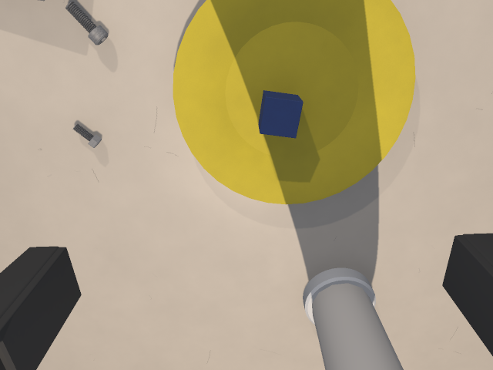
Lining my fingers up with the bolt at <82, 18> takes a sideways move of 15.1 cm left.
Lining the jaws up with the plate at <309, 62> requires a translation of 5.4 cm right and 1.8 cm up.
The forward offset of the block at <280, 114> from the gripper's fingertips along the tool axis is 24.8 cm.
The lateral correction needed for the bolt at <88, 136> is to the left.
